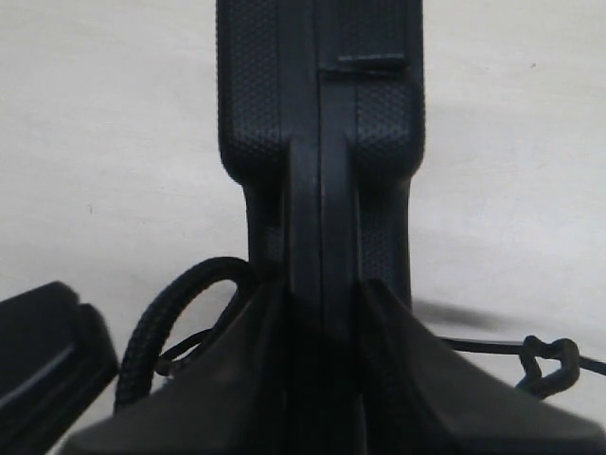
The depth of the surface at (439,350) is 8.1 centimeters.
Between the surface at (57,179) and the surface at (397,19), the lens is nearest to the surface at (397,19).
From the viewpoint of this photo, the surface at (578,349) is 30.9 centimeters away.
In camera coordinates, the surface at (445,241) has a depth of 32.1 centimeters.
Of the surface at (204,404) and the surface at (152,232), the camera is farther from the surface at (152,232).
